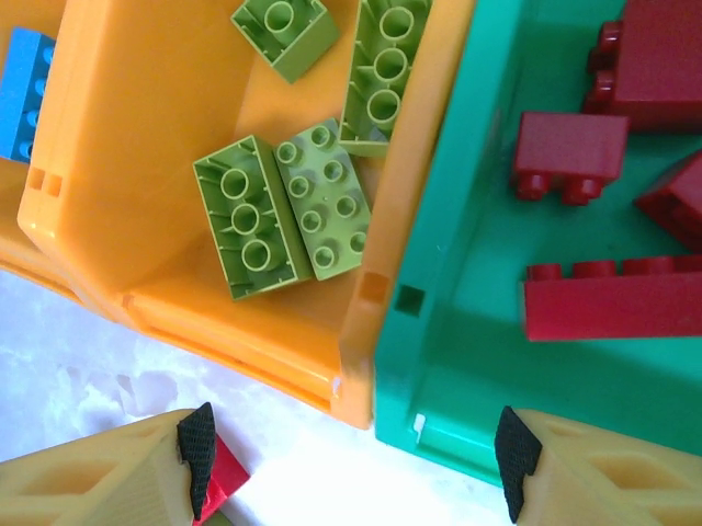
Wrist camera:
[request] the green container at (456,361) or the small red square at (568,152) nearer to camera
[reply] The small red square.
